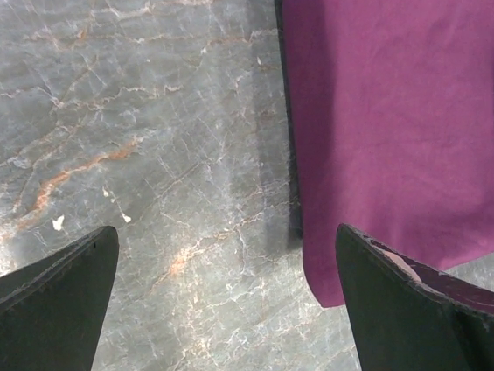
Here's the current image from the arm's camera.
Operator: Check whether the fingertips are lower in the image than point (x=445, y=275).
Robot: no
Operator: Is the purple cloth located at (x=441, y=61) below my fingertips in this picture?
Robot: no
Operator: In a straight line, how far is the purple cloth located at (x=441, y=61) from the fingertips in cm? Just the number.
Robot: 32.4
